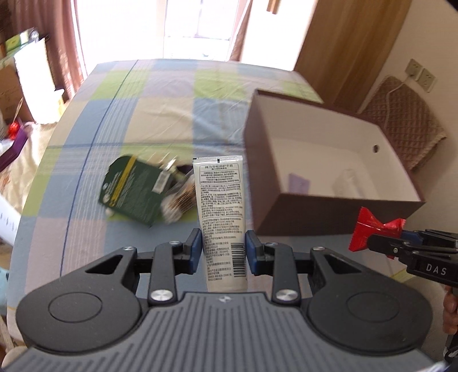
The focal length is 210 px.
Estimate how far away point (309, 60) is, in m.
0.733
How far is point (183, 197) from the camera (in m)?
0.295
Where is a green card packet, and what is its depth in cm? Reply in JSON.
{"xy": [131, 190], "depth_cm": 29.2}
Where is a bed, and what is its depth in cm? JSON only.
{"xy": [160, 114], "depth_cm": 46.1}
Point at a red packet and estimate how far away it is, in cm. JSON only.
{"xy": [369, 227], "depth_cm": 19.4}
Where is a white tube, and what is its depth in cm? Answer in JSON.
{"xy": [221, 211], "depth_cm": 13.6}
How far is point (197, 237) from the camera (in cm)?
12.5
